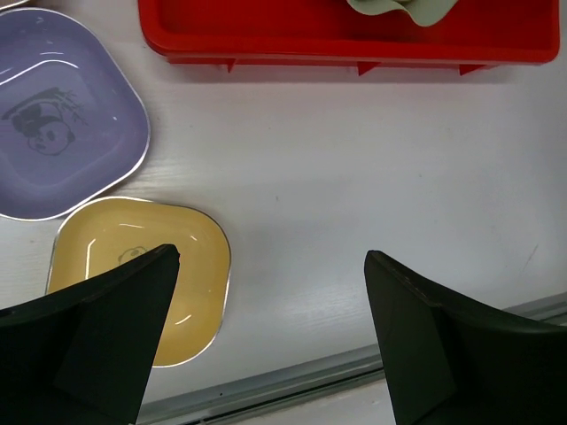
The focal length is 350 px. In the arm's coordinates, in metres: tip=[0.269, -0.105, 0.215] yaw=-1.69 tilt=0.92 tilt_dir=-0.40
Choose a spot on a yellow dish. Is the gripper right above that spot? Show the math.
Yellow dish: pixel (199, 274)
Going straight down, the gripper lands at: (210, 231)
Gap right in the image ≈ -0.007 m
Gap up in the image ≈ -0.044 m
Image right, in the arm's axes = (cos(yaw), sin(yaw)) = (cos(-1.69), sin(-1.69)) = (-0.119, -0.993)
Image up, in the arm's axes = (-sin(yaw), cos(yaw)) = (0.993, -0.119)
Move = gap right * image right + gap up * image up = -0.007 * (-0.119, -0.993) + (-0.044) * (0.993, -0.119) = (-0.043, 0.012) m
Goal = tip + move = (0.269, -0.105) + (-0.043, 0.012) = (0.226, -0.093) m
Distance to move = sqrt((-0.043)^2 + 0.012^2) = 0.045 m
Lined up (within 0.02 m)? 0.045 >= 0.02, so no
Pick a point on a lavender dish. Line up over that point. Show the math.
Lavender dish: pixel (66, 115)
Going straight down, the gripper lands at: (210, 231)
Gap right in the image ≈ -0.120 m
Gap up in the image ≈ 0.099 m
Image right, in the arm's axes = (cos(yaw), sin(yaw)) = (cos(-1.69), sin(-1.69)) = (-0.119, -0.993)
Image up, in the arm's axes = (-sin(yaw), cos(yaw)) = (0.993, -0.119)
Move = gap right * image right + gap up * image up = -0.120 * (-0.119, -0.993) + 0.099 * (0.993, -0.119) = (0.113, 0.107) m
Goal = tip + move = (0.269, -0.105) + (0.113, 0.107) = (0.382, 0.002) m
Distance to move = sqrt(0.113^2 + 0.107^2) = 0.156 m
Lined up before moving (within 0.02 m)? 0.156 >= 0.02, so no
